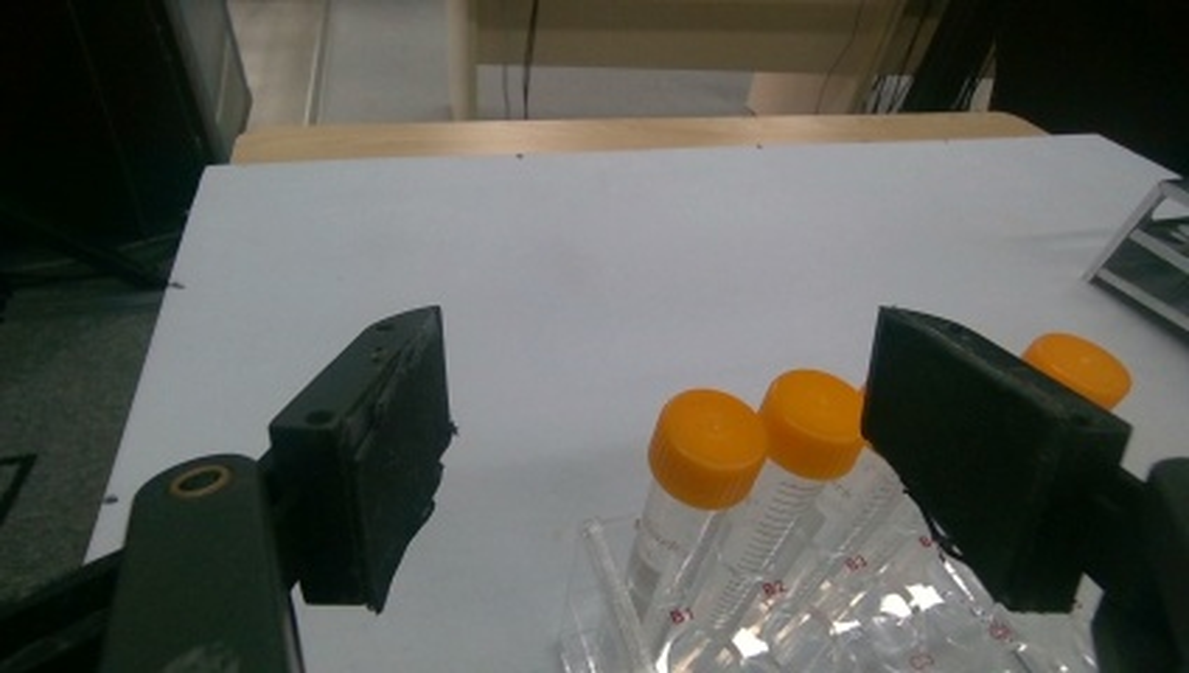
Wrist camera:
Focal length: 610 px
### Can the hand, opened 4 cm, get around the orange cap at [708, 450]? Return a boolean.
True

